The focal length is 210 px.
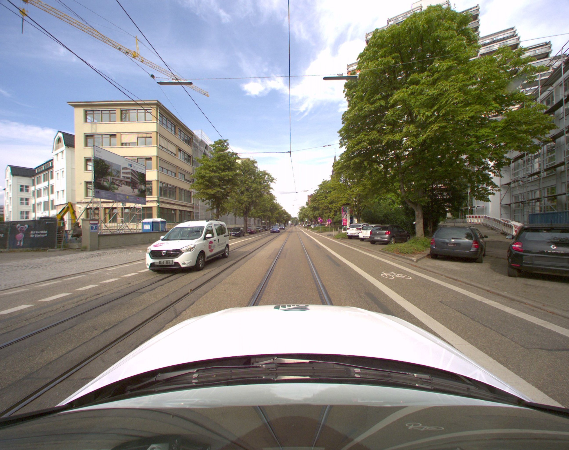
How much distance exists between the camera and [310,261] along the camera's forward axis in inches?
348

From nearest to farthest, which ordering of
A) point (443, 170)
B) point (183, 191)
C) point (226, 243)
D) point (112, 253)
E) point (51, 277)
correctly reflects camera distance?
point (51, 277) → point (226, 243) → point (443, 170) → point (112, 253) → point (183, 191)

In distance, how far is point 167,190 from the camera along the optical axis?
37.1m

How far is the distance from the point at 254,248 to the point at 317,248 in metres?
4.05

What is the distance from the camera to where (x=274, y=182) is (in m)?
36.5

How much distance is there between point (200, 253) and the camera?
24.8 ft

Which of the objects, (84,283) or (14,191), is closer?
(84,283)

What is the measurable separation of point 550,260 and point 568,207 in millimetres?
13588

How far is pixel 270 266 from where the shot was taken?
7774 mm

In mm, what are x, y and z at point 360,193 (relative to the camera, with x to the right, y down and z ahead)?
(7885, -3340, 23410)

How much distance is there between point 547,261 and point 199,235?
11569 mm

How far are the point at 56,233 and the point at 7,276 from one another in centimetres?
818

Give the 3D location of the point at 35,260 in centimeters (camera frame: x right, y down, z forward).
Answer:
(-1203, 171, 1013)

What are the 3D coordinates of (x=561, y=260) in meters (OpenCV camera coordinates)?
(6.86, 0.90, 5.35)

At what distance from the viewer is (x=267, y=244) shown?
682 inches

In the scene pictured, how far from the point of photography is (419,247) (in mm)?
11252

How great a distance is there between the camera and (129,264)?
9.50m

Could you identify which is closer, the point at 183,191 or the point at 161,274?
the point at 161,274

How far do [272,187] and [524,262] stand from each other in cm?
3249

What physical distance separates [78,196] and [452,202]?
164 ft

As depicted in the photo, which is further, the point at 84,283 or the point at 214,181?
the point at 214,181

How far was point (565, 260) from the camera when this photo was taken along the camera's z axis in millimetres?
5308

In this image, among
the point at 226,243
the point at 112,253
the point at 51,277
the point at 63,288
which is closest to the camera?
the point at 63,288
